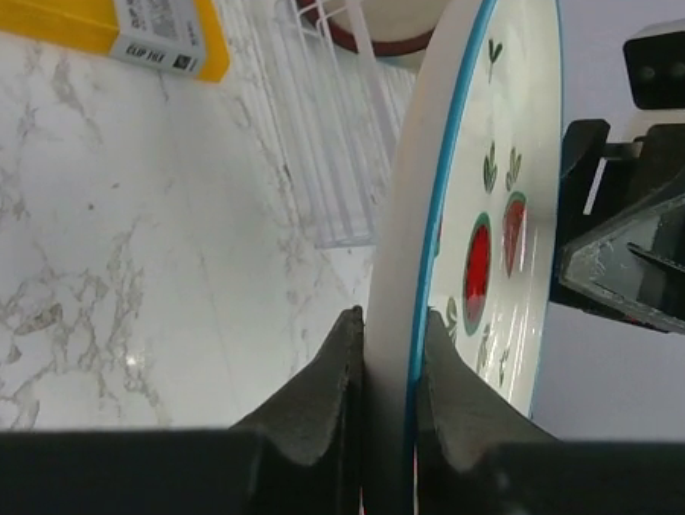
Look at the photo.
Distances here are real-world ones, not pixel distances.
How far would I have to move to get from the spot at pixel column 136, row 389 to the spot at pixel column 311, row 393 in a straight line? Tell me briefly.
Approximately 28.4 cm.
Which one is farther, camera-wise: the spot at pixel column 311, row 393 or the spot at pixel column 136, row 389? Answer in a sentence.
It would be the spot at pixel column 136, row 389.
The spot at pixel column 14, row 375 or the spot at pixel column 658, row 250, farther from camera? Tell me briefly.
Probably the spot at pixel column 14, row 375.
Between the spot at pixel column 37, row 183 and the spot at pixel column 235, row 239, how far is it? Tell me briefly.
13.9 cm
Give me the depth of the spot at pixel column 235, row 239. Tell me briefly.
Roughly 43.7 cm from the viewpoint.
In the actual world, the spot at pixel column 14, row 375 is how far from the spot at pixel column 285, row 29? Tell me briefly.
About 38.0 cm, straight-line.
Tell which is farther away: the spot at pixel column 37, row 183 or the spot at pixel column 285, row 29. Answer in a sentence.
That would be the spot at pixel column 285, row 29.
